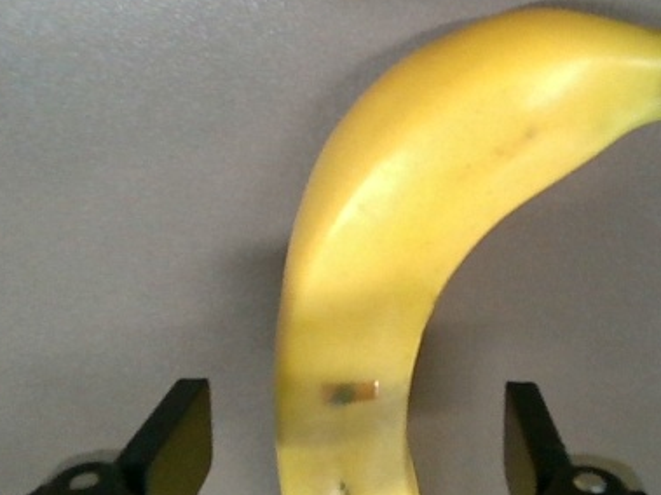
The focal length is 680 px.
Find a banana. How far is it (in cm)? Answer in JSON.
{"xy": [506, 103], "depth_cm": 13.0}
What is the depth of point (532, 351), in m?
0.185
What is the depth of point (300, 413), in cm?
14.8
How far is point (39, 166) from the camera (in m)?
0.174
